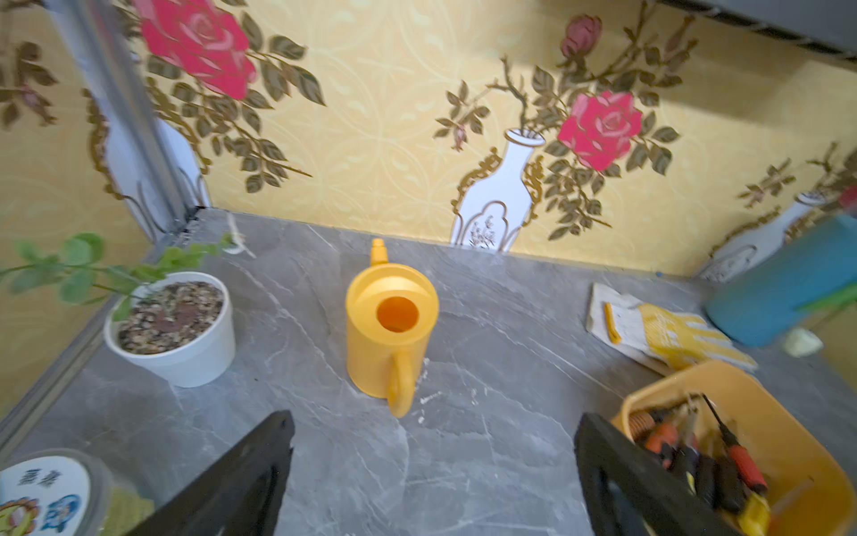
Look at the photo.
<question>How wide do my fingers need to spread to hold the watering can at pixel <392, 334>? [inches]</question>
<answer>roughly 3.1 in</answer>
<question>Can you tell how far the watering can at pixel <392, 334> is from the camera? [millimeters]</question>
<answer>I'd say 271 mm.</answer>
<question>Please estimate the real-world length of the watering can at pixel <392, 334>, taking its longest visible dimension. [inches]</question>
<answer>Somewhere around 5.5 in.</answer>
